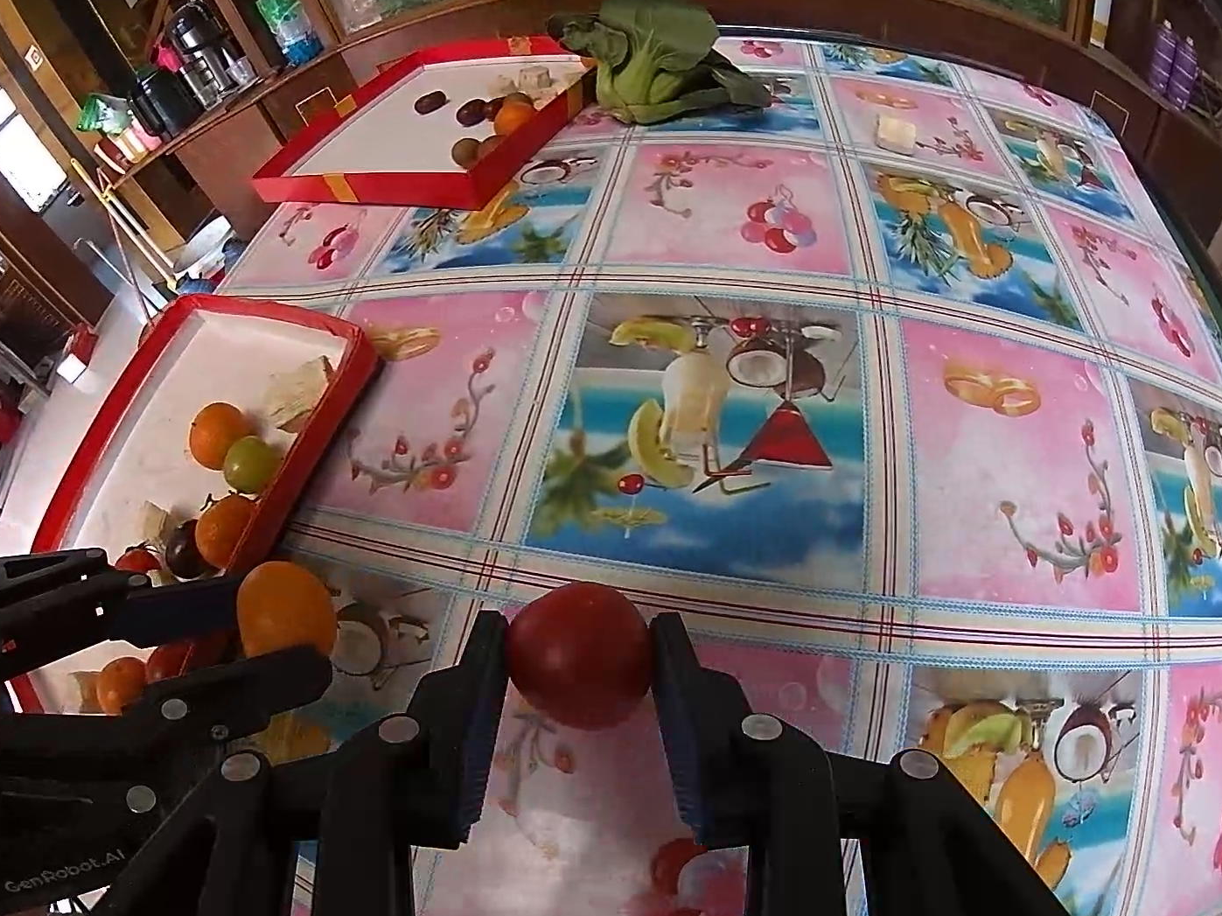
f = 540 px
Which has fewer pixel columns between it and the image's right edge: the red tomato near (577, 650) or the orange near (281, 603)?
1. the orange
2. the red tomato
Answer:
2
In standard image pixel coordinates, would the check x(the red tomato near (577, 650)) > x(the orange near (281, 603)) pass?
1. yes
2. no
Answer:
1
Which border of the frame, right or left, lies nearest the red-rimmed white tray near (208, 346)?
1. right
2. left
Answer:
2
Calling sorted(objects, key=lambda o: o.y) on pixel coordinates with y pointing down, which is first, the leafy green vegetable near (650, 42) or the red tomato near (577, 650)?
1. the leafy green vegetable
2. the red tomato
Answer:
1
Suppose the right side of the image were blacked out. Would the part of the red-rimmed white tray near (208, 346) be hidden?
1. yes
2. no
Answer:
2
